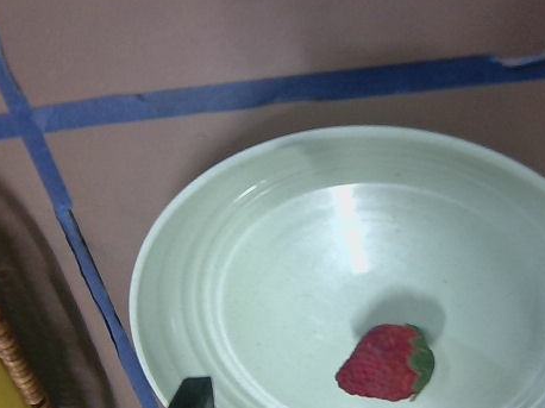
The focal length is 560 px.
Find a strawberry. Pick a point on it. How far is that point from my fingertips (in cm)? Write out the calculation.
Where the fingertips would meet: pixel (379, 387), depth ≈ 15.9 cm
Strawberry: pixel (390, 364), depth ≈ 21.2 cm
Forward = object depth - fingertip depth = 21.2 - 15.9 = 5.3 cm
Right of the fingertips ≈ 0.8 cm
Down from the fingertips ≈ 0.4 cm
Straight-line distance = sqrt(forward^2 + right^2 + down^2) = sqrt(5.3^2 + 0.8^2 + 0.4^2) = 5.4 cm
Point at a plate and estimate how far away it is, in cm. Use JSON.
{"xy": [321, 236], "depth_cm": 21.0}
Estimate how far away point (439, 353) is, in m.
0.234
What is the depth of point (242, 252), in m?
0.218
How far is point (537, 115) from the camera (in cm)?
18.1
